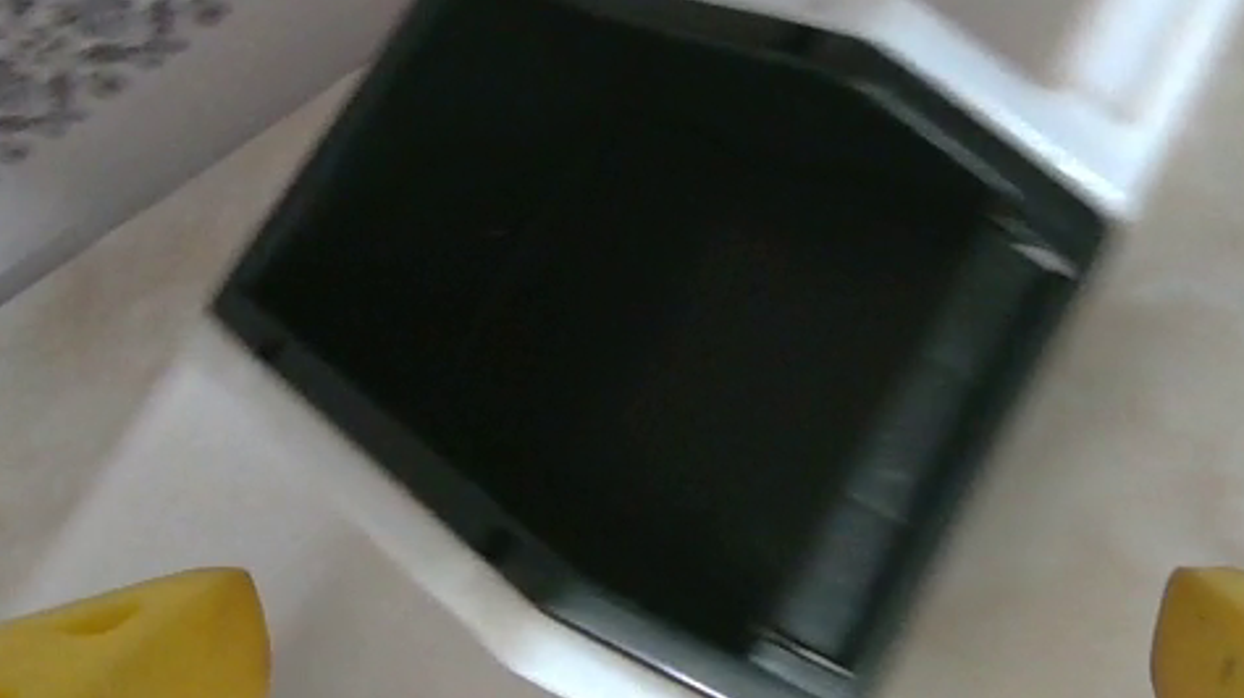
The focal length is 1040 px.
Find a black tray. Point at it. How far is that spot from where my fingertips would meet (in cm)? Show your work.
Where the fingertips would meet: pixel (713, 621), depth ~ 9.3 cm
Black tray: pixel (673, 292), depth ~ 28.9 cm
Forward = object depth - fingertip depth = 28.9 - 9.3 = 19.6 cm
Right of the fingertips ~ -1.0 cm
Down from the fingertips ~ -1.8 cm
Distance = sqrt(forward**2 + right**2 + down**2) = sqrt(19.6**2 + (-1.0)**2 + (-1.8)**2) = 19.7 cm
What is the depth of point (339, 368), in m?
0.23
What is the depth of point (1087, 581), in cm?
21.3
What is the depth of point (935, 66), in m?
0.20
